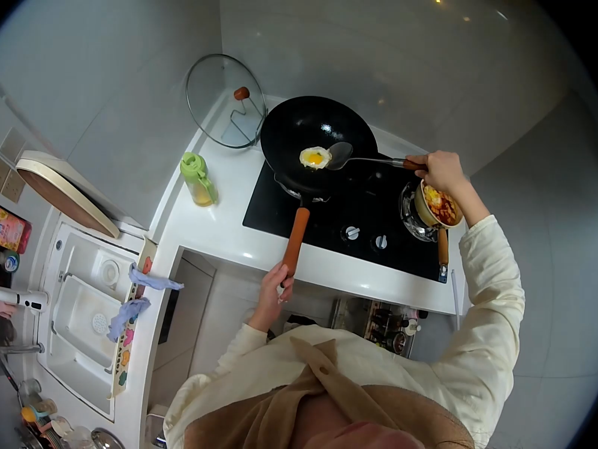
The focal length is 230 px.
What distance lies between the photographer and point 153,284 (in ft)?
1.561

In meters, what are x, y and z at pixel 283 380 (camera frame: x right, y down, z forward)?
(-0.016, 0.197, 0.242)

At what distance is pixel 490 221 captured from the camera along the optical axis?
0.917ft

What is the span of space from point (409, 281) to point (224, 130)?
2.562 ft

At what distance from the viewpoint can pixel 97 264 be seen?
0.637 metres

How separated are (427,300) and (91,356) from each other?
1.198 m

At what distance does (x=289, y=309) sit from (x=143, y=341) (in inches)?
37.65

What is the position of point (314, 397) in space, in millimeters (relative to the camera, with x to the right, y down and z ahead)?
(22, 196, 210)

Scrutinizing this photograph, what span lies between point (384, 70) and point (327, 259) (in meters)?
0.803

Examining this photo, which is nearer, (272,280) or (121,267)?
(272,280)

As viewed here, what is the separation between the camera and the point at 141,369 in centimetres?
42.0

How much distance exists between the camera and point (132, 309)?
422 mm

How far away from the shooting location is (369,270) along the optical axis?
638 millimetres

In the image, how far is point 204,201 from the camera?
1.947ft

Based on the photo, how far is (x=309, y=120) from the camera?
2.008 ft

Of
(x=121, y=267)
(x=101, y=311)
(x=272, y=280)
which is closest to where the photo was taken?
(x=272, y=280)

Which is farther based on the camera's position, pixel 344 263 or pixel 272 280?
pixel 344 263

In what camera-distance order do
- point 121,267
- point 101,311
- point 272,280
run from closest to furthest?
point 272,280, point 101,311, point 121,267

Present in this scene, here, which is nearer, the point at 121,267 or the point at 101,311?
the point at 101,311

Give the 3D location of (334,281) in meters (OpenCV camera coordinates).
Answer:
(0.101, 0.157, 0.622)

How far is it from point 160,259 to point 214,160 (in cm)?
35.2

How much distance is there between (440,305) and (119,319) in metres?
0.971

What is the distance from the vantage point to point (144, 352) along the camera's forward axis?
43.9 cm
